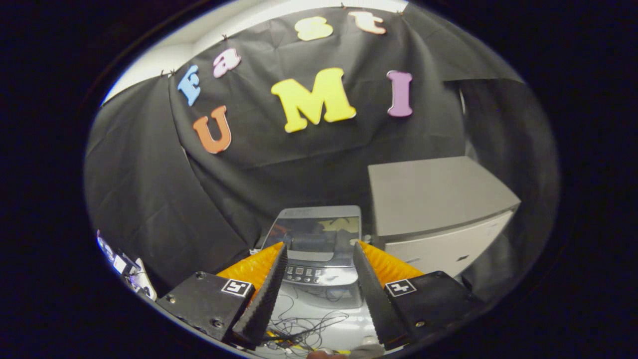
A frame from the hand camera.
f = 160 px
> How far is the grey cabinet near <438, 204> from me, looking through this camera?
Options: 8.3 cm | 27.5 cm | 15.1 cm
27.5 cm
> How far is pixel <406, 212> from me, looking through this camera?
Options: 59.6 cm | 29.2 cm
29.2 cm
> How far is pixel <240, 188> from me, looking through this camera?
Options: 29.9 cm | 54.2 cm | 98.3 cm | 16.5 cm
98.3 cm
> How far is the washing machine near <319, 259> from me, looking through this camera?
Options: 50.9 cm | 89.1 cm
50.9 cm
> How far is pixel <193, 216> from me, looking through this camera?
Options: 182.8 cm | 39.7 cm | 85.2 cm | 18.5 cm
85.2 cm
